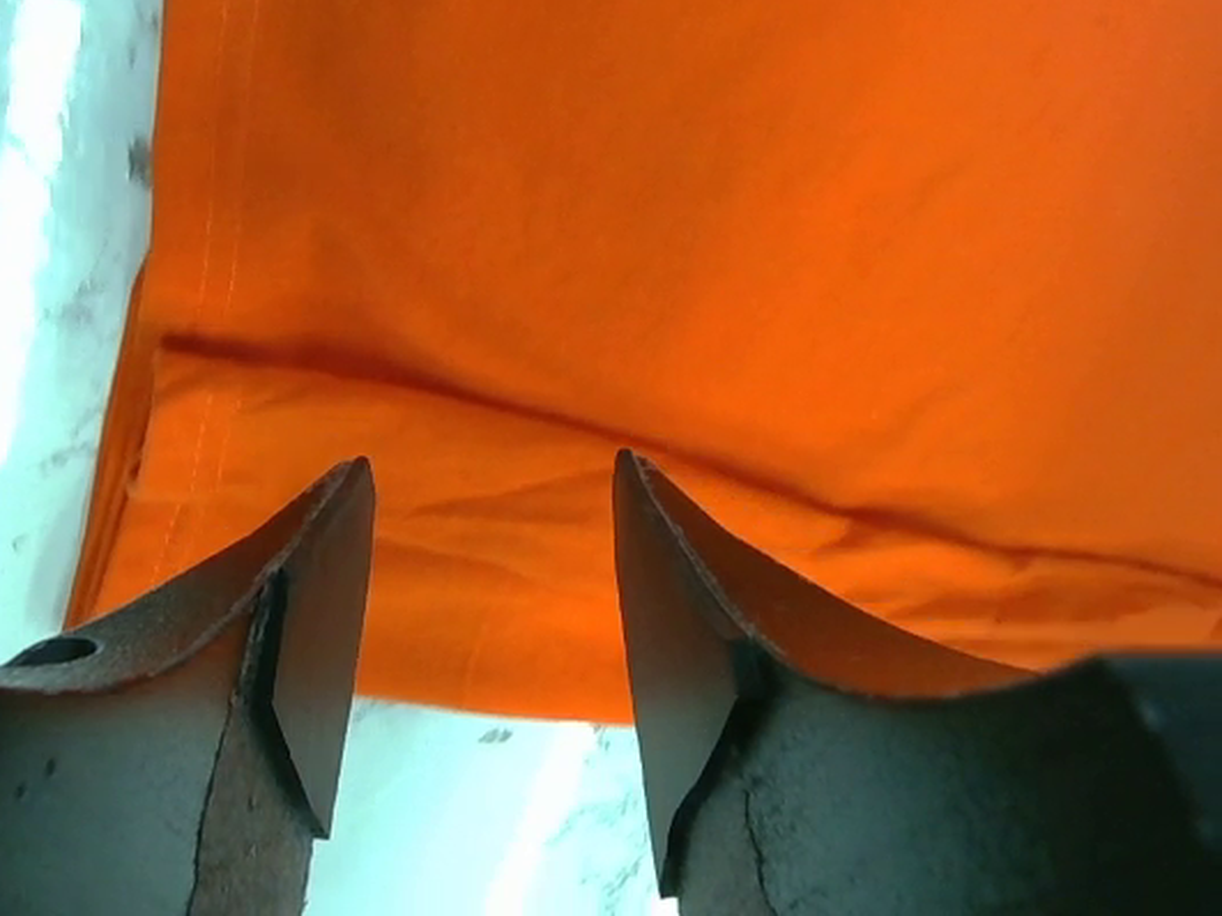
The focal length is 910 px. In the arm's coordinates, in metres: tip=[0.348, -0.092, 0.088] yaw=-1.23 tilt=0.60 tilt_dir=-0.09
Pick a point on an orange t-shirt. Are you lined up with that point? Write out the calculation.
Orange t-shirt: pixel (769, 150)
Where the gripper would land if it went straight down: (407, 344)
Gap right in the picture: about 0.093 m
Gap up in the picture: about 0.042 m
Picture right, in the arm's axes = (cos(yaw), sin(yaw)) = (cos(-1.23), sin(-1.23)) = (0.334, -0.942)
Picture up, in the arm's axes = (-sin(yaw), cos(yaw)) = (0.942, 0.334)
Move = gap right * picture right + gap up * picture up = 0.093 * (0.334, -0.942) + 0.042 * (0.942, 0.334) = (0.071, -0.074) m
New position = tip + move = (0.348, -0.092) + (0.071, -0.074) = (0.419, -0.166) m
Length of the move = sqrt(0.071^2 + (-0.074)^2) = 0.103 m
Lined up (within 0.02 m)? 0.103 >= 0.02, so no
